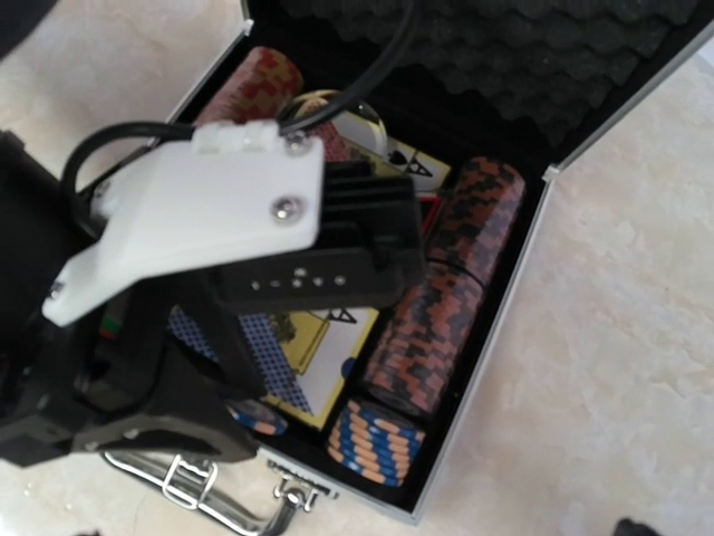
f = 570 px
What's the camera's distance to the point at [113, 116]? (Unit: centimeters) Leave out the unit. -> 33
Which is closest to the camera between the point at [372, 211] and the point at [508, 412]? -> point at [372, 211]
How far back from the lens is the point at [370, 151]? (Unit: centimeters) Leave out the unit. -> 30
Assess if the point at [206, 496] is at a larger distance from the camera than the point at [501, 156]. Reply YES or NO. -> NO
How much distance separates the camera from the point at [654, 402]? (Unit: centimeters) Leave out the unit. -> 31
